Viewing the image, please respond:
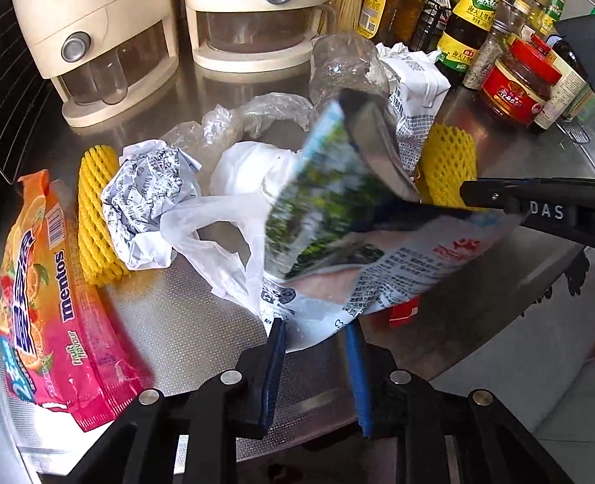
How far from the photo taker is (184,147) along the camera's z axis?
16.2 cm

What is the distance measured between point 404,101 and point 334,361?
146 mm

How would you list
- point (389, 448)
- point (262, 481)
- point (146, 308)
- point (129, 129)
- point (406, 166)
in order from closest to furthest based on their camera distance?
point (146, 308), point (406, 166), point (129, 129), point (389, 448), point (262, 481)

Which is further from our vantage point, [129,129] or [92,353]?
[129,129]

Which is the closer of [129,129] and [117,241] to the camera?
[117,241]

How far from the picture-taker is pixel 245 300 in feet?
0.44

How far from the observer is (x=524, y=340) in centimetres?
92.9

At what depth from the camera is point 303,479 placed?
0.62 metres

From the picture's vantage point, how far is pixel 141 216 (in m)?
0.12

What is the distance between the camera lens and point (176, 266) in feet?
0.50

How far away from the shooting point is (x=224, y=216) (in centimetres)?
12.4

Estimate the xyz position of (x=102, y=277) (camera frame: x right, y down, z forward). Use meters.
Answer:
(-0.111, 0.018, 0.127)

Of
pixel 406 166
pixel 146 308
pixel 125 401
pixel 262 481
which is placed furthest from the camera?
pixel 262 481

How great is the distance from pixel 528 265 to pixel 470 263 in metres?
0.07

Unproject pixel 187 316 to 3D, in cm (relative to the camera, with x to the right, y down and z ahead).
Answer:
(-6.1, 4.0, 14.0)

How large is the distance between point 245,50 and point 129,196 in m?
0.21

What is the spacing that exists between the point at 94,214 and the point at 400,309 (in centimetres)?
18.4

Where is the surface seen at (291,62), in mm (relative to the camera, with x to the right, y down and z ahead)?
(-9, -189, 246)

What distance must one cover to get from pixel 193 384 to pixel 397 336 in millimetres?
116

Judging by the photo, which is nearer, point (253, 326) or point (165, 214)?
point (165, 214)

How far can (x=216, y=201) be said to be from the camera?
0.12 metres

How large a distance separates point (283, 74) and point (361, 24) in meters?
0.14

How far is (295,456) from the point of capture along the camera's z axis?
2.317 feet
